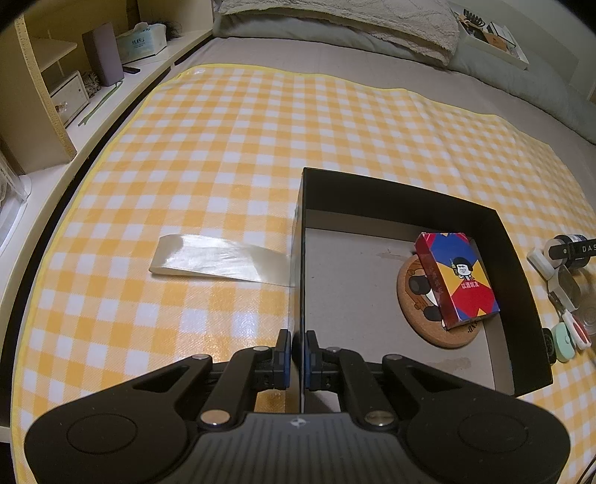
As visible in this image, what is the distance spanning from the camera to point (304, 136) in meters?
0.35

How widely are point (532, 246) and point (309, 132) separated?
14.35 inches

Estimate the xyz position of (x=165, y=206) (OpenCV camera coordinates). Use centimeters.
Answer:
(-13.4, -6.7, 25.3)

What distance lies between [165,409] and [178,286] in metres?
0.17

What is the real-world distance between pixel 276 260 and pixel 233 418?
0.596ft

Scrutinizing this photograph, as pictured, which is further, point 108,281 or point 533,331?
point 108,281

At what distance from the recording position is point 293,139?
338mm

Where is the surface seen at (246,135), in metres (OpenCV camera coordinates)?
(-0.067, -0.180, 0.330)

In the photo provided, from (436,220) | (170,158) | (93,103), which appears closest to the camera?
(436,220)

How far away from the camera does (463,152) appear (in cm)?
39.1

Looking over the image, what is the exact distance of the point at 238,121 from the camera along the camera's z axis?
13.62 inches

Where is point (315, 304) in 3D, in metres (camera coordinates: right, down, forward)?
(0.014, 0.025, 0.222)

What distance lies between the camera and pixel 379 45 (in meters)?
0.61

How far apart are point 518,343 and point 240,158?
348 millimetres

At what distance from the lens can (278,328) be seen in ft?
0.68

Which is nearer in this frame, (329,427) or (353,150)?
(329,427)

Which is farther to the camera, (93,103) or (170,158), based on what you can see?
(93,103)

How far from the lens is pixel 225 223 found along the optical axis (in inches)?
9.93

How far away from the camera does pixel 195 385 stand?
3.12 inches

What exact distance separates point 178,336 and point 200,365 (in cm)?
11.8

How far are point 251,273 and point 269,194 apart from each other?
98mm

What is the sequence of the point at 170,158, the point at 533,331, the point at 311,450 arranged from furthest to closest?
1. the point at 170,158
2. the point at 533,331
3. the point at 311,450

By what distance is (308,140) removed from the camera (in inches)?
13.45
